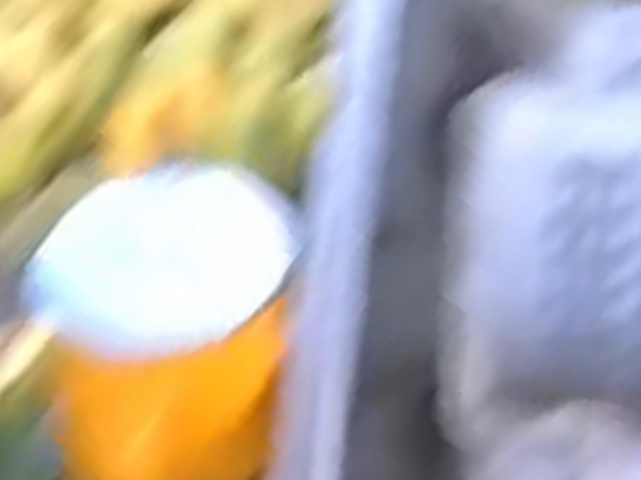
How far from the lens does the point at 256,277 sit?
63.4 centimetres

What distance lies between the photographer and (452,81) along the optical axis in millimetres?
1461

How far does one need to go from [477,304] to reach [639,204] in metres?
0.140

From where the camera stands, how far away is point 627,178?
47.46 inches

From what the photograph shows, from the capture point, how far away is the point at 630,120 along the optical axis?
1.207 m

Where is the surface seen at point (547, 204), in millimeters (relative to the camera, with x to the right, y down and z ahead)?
(163, -26, 1216)

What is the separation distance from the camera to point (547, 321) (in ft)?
4.160

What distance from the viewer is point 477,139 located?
3.917 ft

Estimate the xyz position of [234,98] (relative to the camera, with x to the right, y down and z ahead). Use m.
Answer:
(-0.043, -0.071, 0.828)

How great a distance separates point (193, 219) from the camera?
64.2 cm

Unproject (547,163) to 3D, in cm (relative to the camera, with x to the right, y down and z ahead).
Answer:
(16.1, -5.5, 120.0)

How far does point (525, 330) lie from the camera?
1274 millimetres

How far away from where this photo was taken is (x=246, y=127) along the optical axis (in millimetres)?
821

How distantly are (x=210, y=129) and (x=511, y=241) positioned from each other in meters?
0.459
